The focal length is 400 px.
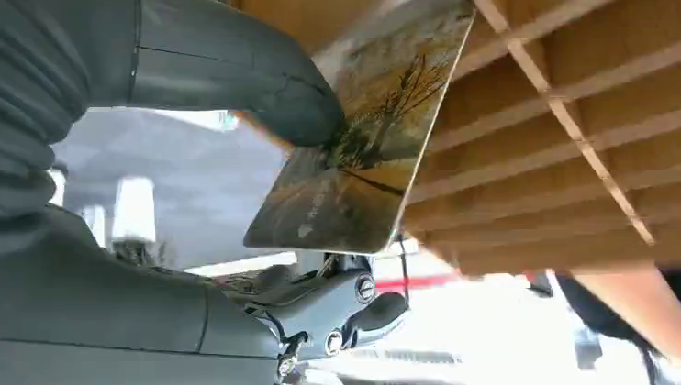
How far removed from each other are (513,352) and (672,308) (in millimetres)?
4457

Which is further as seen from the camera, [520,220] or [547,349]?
[547,349]

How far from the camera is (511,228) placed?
0.730 feet

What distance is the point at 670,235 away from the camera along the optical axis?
19.8 cm

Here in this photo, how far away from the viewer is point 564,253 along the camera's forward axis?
9.03 inches

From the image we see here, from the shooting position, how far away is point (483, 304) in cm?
444.6

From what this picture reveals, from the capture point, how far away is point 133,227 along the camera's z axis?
2.450 m

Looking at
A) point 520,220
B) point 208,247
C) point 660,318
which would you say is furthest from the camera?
point 208,247

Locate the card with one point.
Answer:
(366, 155)

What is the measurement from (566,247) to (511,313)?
4.704 meters

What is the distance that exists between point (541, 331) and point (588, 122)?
4924 millimetres

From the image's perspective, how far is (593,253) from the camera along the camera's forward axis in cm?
22.1

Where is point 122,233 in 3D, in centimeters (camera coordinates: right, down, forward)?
(-137.2, 25.7, 242.8)

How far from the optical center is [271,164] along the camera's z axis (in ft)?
8.180

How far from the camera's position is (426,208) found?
9.16 inches

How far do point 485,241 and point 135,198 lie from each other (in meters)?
2.691

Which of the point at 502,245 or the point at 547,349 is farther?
the point at 547,349

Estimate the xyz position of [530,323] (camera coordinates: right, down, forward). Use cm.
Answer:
(207.5, 143.1, 435.3)
